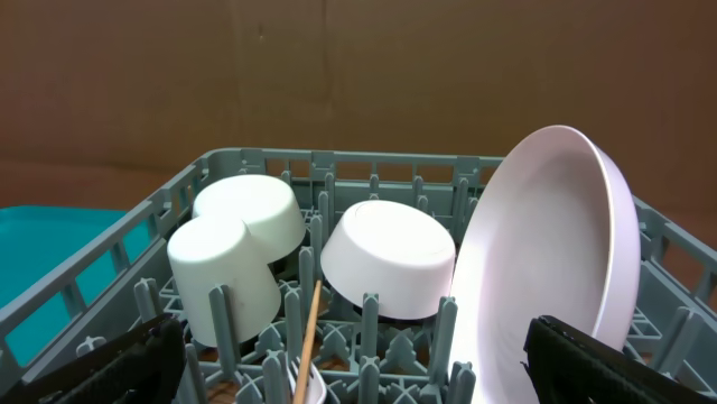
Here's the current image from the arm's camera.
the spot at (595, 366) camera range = 69 mm
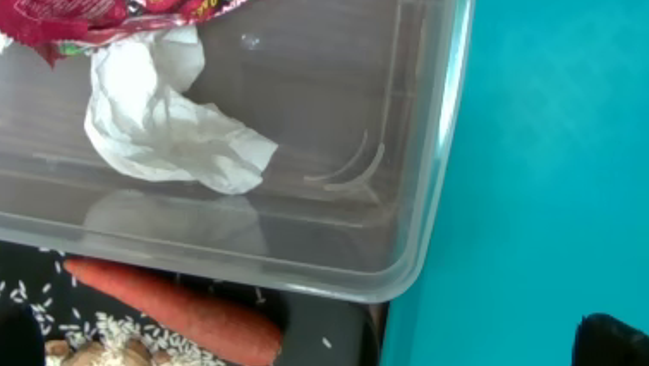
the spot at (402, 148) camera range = 295 mm
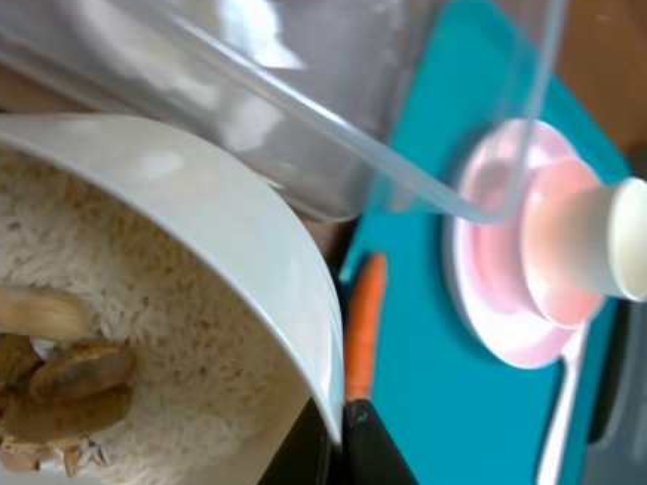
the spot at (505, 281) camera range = 326 mm
